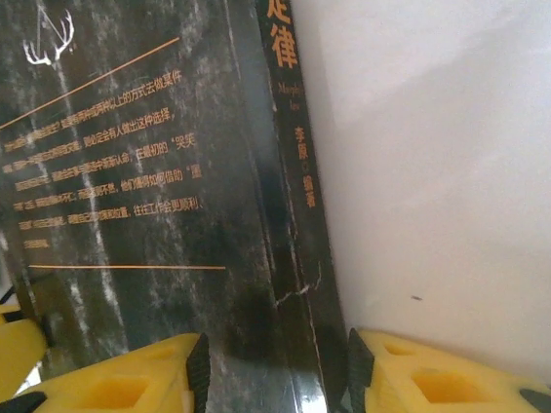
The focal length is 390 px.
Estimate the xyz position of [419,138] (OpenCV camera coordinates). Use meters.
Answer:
(0.028, -0.013, 0.076)

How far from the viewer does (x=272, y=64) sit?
0.08 meters

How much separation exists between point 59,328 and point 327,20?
0.14 meters

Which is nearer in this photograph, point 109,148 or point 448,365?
point 448,365

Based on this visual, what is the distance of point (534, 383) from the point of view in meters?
0.07

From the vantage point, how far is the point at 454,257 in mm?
76

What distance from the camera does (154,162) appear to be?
9.4 cm

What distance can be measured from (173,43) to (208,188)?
0.03m

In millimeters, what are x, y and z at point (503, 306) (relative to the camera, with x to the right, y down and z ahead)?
(44, 19, 73)

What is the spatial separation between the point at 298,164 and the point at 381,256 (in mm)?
27

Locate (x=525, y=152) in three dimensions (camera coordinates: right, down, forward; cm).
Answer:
(4.3, -0.9, 6.7)

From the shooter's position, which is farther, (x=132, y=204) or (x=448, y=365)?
(x=132, y=204)

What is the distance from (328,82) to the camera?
8.4 cm

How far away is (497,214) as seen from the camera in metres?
0.07

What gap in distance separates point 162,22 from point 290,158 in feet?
0.14

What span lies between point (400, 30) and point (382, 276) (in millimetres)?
50

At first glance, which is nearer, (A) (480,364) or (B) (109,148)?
(A) (480,364)

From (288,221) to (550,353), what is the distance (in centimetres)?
5.4

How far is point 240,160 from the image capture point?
0.263 feet

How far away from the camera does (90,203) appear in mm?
114

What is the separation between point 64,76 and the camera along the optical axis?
0.11 meters
